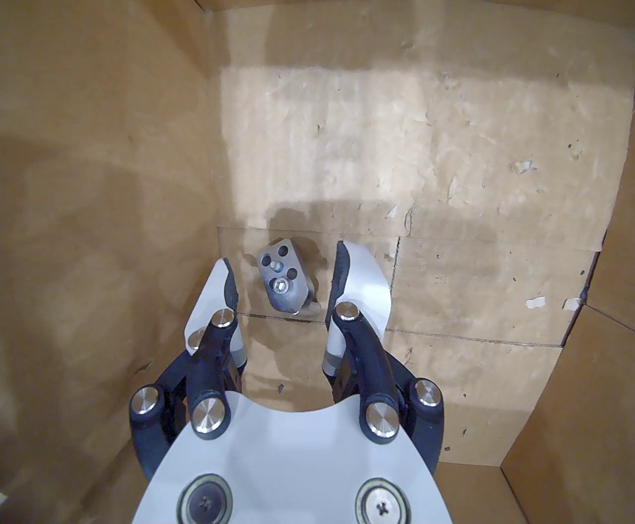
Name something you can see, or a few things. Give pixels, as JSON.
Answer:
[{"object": "small grey metal block", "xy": [285, 281]}, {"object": "box floor", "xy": [447, 199]}]

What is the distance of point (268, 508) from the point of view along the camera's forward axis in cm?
6.5
